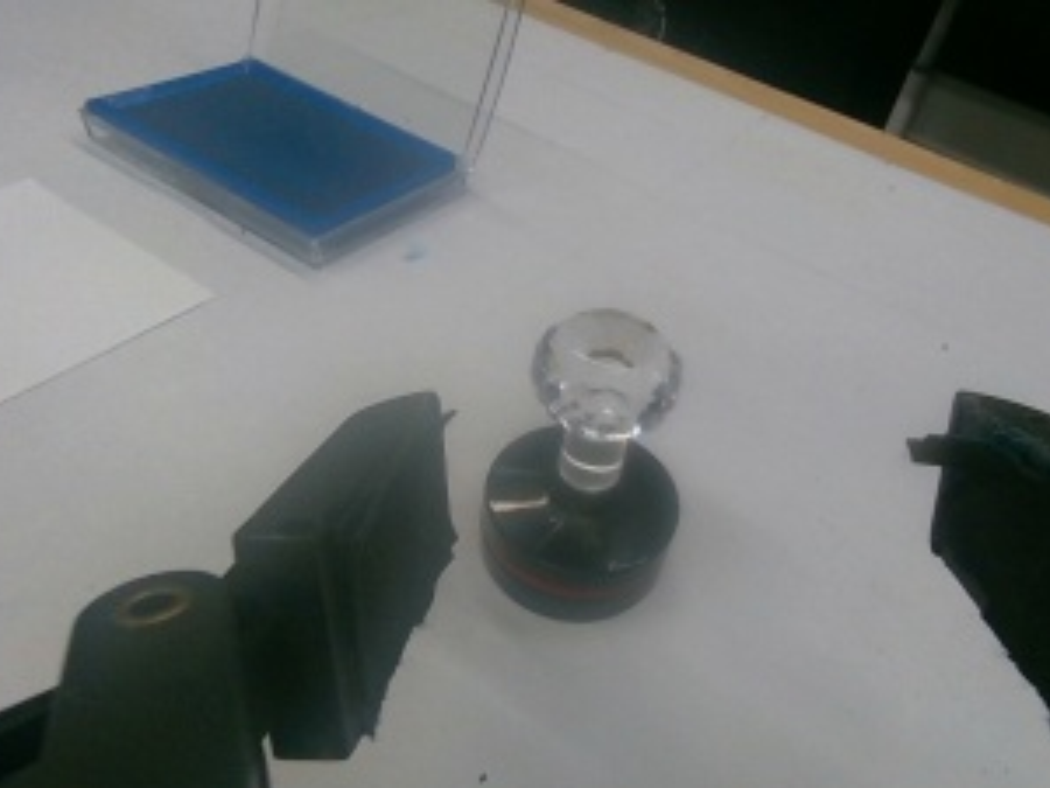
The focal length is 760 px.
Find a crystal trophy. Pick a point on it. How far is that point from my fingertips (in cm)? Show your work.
Where the fingertips would meet: at (692, 464), depth ≈ 11.2 cm
Crystal trophy: at (579, 516), depth ≈ 19.5 cm
Forward = object depth - fingertip depth = 19.5 - 11.2 = 8.3 cm
Right of the fingertips ≈ -2.2 cm
Down from the fingertips ≈ 1.8 cm
Distance = √(forward² + right² + down²) = √(8.3² + (-2.2)² + 1.8²) = 8.8 cm
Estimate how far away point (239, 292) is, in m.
0.273
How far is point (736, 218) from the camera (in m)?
0.375
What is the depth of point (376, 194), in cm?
30.7
